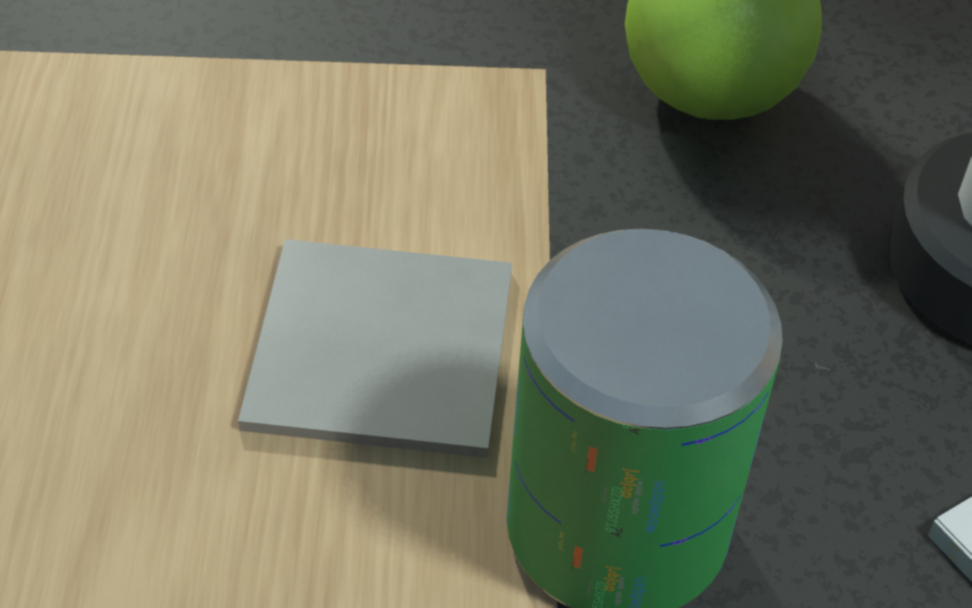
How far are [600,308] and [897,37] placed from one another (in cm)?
31.9

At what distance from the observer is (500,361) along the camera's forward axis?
59.3 cm

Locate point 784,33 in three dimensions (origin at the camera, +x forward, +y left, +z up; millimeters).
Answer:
(634, -115, 105)

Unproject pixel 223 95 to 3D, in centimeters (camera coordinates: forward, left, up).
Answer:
(68.1, 10.9, 8.6)

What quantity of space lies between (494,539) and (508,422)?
0.05 meters

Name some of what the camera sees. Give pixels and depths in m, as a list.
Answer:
- can (636, 417): 0.444 m

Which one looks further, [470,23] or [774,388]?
[470,23]

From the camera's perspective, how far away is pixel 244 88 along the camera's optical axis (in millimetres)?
684

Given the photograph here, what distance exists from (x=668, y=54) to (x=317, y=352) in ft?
0.60

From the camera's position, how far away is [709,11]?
0.63 meters

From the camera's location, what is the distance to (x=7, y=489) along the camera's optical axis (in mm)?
550

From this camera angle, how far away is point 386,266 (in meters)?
0.61

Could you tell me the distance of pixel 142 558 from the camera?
53.4 centimetres

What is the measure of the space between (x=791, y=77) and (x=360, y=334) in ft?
0.66

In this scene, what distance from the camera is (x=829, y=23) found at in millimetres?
727

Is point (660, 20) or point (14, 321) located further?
point (660, 20)

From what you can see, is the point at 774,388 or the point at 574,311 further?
the point at 774,388

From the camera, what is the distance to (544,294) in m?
0.47
